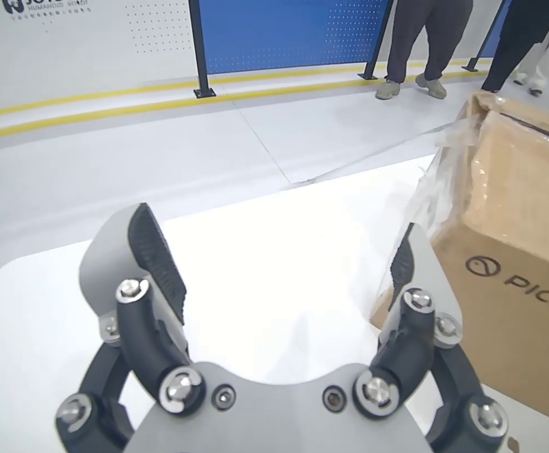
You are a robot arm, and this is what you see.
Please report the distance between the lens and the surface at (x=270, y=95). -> around 1.88 meters
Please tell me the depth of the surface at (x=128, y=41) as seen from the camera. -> around 1.49 meters
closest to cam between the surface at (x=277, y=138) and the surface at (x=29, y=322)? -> the surface at (x=29, y=322)
